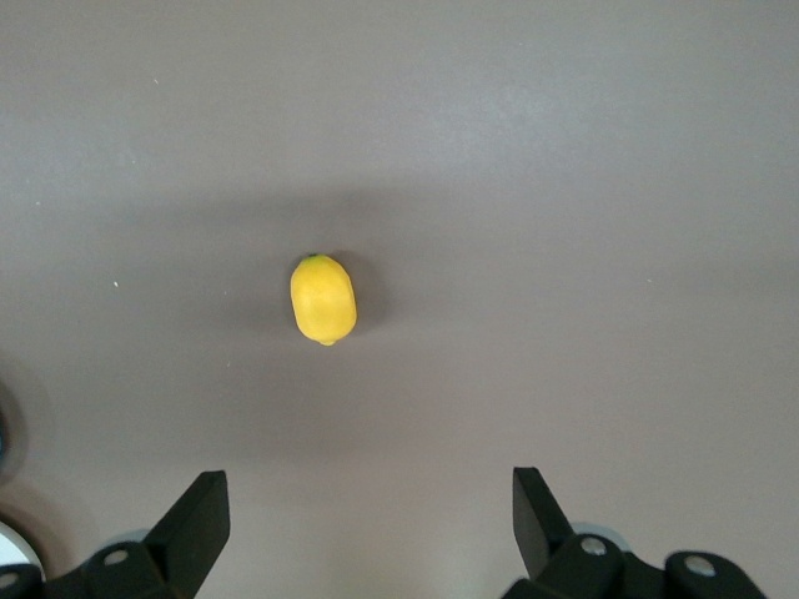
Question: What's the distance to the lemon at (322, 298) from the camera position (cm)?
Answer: roughly 45.1 cm

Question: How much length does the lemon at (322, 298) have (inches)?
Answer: roughly 3.5 in

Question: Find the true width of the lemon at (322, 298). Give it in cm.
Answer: roughly 5.9 cm

